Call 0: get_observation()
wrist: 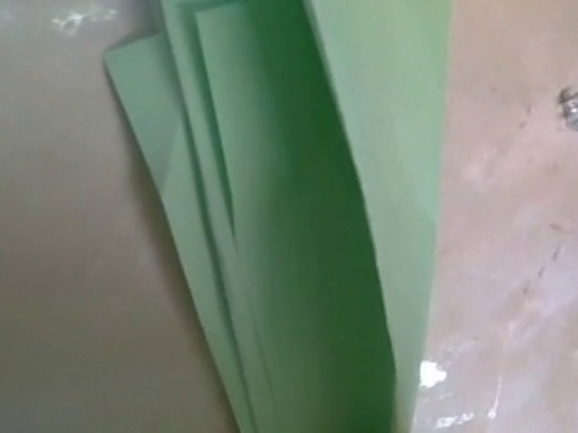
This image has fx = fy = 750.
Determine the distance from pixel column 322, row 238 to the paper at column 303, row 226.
Somewhere around 0.3 cm.

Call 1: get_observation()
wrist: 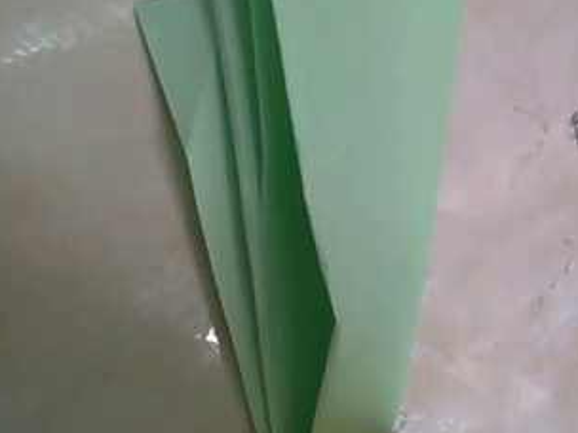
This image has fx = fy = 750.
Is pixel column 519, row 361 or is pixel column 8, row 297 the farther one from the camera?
I'd go with pixel column 519, row 361.

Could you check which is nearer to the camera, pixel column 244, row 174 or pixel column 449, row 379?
Pixel column 244, row 174 is closer.

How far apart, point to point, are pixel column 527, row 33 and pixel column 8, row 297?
Roughly 7.6 cm.

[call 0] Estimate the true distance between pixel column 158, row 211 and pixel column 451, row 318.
About 4.4 cm, straight-line.

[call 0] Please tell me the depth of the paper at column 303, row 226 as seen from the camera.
It's about 8.3 cm away.

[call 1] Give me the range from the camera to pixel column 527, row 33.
Roughly 10.3 cm from the viewpoint.

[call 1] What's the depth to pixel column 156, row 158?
7.4 cm.

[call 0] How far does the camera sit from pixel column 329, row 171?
About 8.4 cm from the camera.

